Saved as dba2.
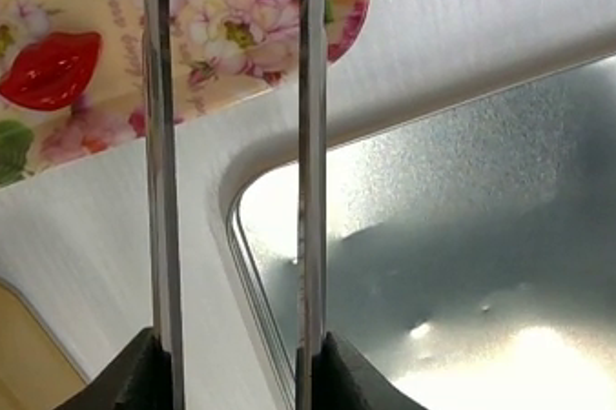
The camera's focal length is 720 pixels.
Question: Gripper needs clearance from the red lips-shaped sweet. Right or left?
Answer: Right.

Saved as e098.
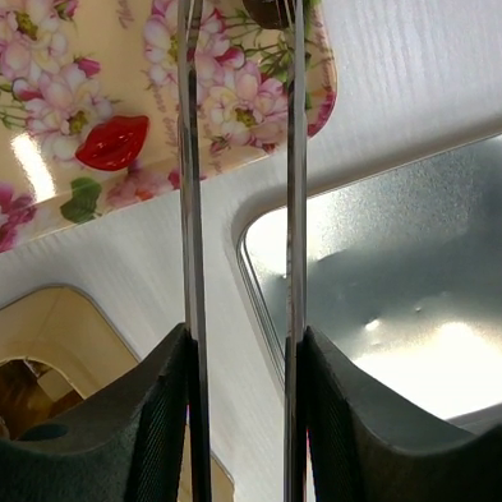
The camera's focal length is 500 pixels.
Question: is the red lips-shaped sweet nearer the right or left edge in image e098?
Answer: Left.

